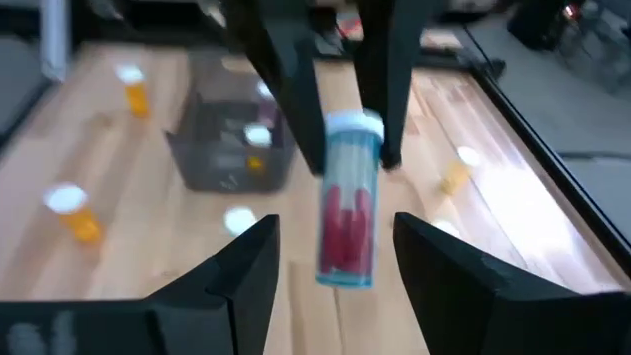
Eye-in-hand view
Range to the spot at pixel (367, 206), in cm? Reply in plain English. Answer: I'd estimate 12.3 centimetres.
What's the camera depth reading for the spot at pixel (613, 117), in cm? Reply in plain English. Answer: Looks like 239.9 centimetres.
the spot at pixel (547, 59) or the spot at pixel (345, 88) nearer to camera
Reply in plain English. Answer: The spot at pixel (345, 88) is closer.
How far is the spot at pixel (31, 204) from where the picture was taken, in cm? Reply in plain English. Answer: Depth: 33.1 centimetres.
Of the two, the spot at pixel (503, 291) and the spot at pixel (163, 105), which one is farther back? Reply in plain English. Answer: That's the spot at pixel (163, 105).
